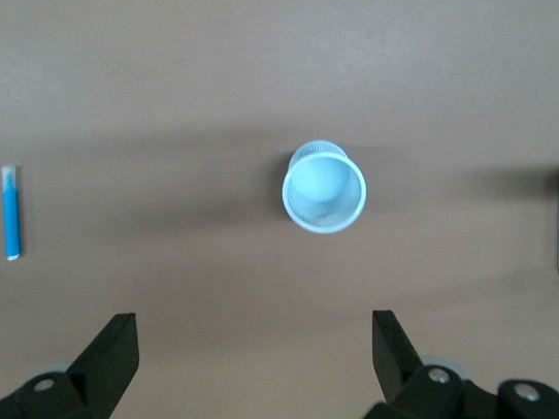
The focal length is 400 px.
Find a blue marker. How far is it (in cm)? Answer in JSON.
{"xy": [9, 214], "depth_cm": 53.5}
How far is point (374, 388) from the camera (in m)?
0.587
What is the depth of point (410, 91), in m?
0.493
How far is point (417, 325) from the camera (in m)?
0.562
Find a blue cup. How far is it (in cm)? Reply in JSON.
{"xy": [323, 192], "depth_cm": 51.3}
